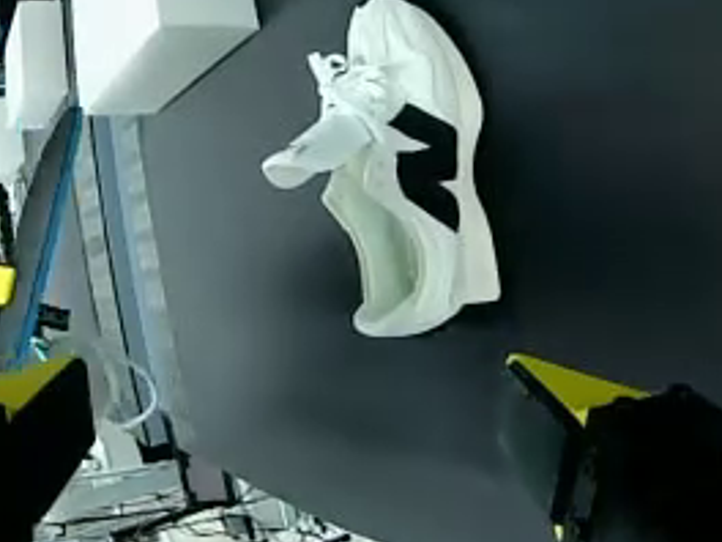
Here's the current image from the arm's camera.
From the camera, how far is pixel (203, 488) in inches? Roughly is fine.
Answer: 81
How far is pixel (444, 4) from me, looking through this camera in inches? Roughly is fine.
Answer: 18
What's the extra depth of pixel (351, 132) beyond pixel (25, 387) in inches? Roughly is fine.
Answer: 13
Who is nearer to the camera, pixel (693, 39) or pixel (362, 480)?
Answer: pixel (693, 39)
So how far is pixel (572, 187) from pixel (203, 488) in inches? Roughly is fine.
Answer: 80
Tell me how far into the scene pixel (572, 187) sits, measured from the camera. (Unit: inches) Roughly is fine.
Answer: 16
How far is pixel (444, 4) located from pixel (25, 387) in inches? Roughly is fine.
Answer: 18
